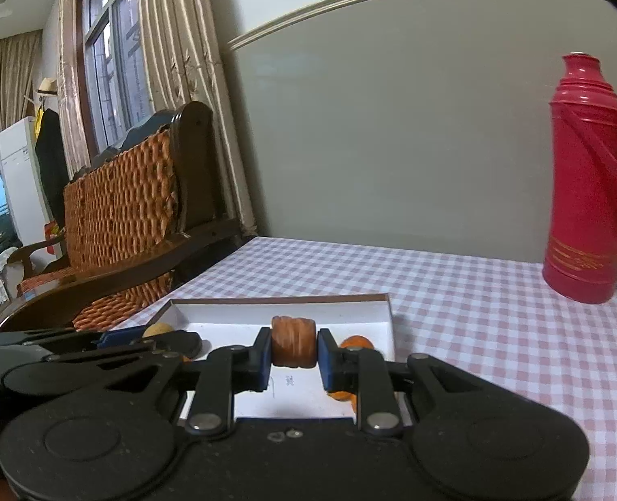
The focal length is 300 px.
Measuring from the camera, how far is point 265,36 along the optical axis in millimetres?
609

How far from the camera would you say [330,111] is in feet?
1.998

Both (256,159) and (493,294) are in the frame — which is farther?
(256,159)

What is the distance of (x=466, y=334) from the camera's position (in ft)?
1.101

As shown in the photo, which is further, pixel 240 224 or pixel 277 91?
pixel 240 224

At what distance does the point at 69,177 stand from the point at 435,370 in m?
2.366

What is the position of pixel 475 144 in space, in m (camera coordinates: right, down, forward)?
(0.309, -0.197, 0.469)

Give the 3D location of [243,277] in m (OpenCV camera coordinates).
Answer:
(-0.130, 0.054, 0.587)

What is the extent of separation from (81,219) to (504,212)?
5.818 feet

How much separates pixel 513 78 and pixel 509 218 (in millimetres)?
265

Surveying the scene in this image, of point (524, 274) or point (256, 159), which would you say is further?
point (256, 159)

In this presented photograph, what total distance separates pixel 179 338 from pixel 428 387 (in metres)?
0.182

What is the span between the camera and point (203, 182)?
748 millimetres

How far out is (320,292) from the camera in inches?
19.45

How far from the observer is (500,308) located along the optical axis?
1.186 feet

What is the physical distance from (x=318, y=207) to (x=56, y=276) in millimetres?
1736

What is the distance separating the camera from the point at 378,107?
21.62 inches

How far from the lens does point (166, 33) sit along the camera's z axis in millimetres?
662

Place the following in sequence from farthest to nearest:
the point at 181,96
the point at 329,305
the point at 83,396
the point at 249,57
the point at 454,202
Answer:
the point at 181,96, the point at 249,57, the point at 454,202, the point at 329,305, the point at 83,396

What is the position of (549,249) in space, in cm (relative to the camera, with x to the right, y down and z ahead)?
(40.3, -0.7, 38.4)

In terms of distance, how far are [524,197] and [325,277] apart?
40.8cm

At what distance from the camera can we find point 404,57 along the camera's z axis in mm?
474

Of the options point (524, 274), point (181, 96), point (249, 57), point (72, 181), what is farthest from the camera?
point (72, 181)
